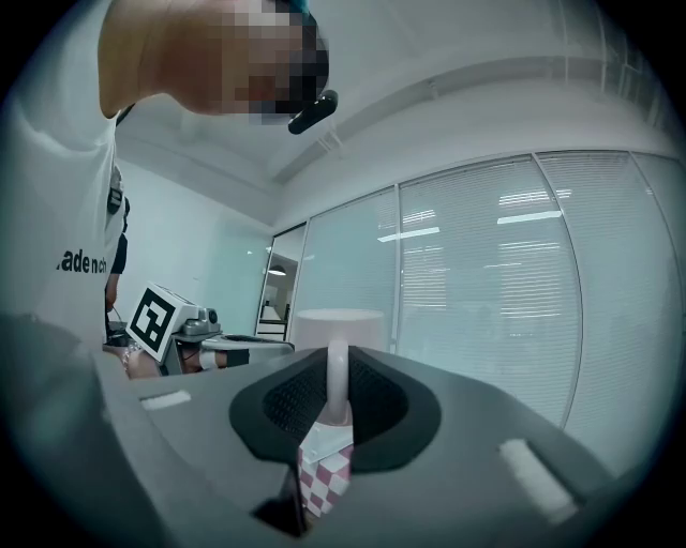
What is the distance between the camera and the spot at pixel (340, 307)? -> Approximately 141.1 cm.
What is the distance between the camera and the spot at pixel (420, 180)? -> Approximately 122.9 cm.
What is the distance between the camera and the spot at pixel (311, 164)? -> Approximately 264.4 cm.
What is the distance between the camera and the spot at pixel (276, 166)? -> Approximately 257.0 cm.
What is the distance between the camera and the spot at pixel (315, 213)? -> Approximately 203.5 cm.
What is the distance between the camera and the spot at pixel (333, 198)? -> Approximately 189.5 cm.
